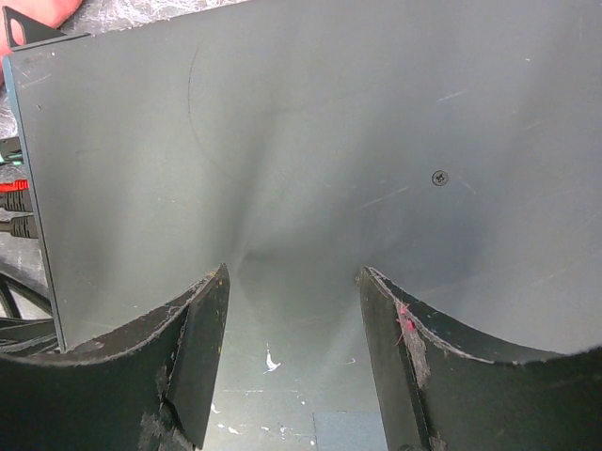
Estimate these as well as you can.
[request] Between point (395, 38) and point (237, 318), which is at greater depth? Tell me briefly.
[reply] Point (237, 318) lies farther out.
[request] Quick one: depth of point (285, 97)? Use meters. Tell me briefly.
[reply] 0.146 m from the camera.
[request] So how far away from us is point (534, 80) in this picture? Use meters. Tell me briefly.
[reply] Estimated at 0.134 m.
[request] Not the pixel distance, the real one: how far is point (534, 80) from point (252, 332)? Use meters. Tell me briefly.
[reply] It's about 0.149 m.
[request] Could you estimate how far point (264, 42) is from the camera? Use meters. Tell me briefly.
[reply] Looks like 0.144 m.
